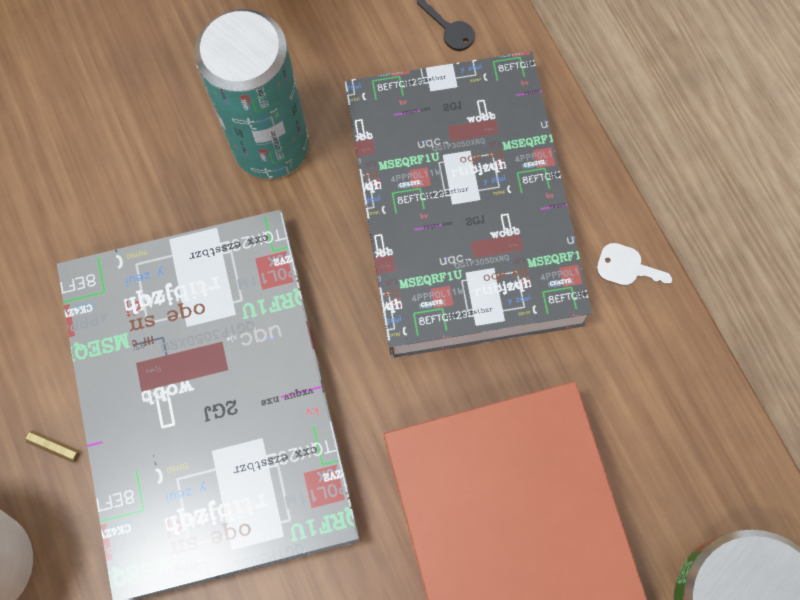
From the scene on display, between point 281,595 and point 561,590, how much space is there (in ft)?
0.558

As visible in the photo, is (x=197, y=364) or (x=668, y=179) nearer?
(x=197, y=364)

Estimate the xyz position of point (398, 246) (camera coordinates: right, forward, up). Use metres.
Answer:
(-0.001, 0.676, 0.034)

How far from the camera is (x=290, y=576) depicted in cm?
64.7

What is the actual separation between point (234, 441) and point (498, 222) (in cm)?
21.6

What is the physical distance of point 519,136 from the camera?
0.696m

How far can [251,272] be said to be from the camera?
676mm

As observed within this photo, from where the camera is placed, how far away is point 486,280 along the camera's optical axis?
0.668 meters

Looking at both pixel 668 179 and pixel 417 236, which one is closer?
pixel 417 236

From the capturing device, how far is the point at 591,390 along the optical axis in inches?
26.63

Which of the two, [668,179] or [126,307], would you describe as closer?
[126,307]

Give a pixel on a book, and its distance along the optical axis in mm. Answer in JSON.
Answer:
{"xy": [465, 205], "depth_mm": 683}

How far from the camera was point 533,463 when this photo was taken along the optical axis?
2.046ft

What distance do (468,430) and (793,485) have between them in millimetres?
209

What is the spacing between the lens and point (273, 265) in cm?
67.7

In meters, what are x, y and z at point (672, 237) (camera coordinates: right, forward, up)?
(0.354, 1.370, 0.081)

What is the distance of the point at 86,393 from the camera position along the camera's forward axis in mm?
655

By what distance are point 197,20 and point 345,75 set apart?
0.382 feet
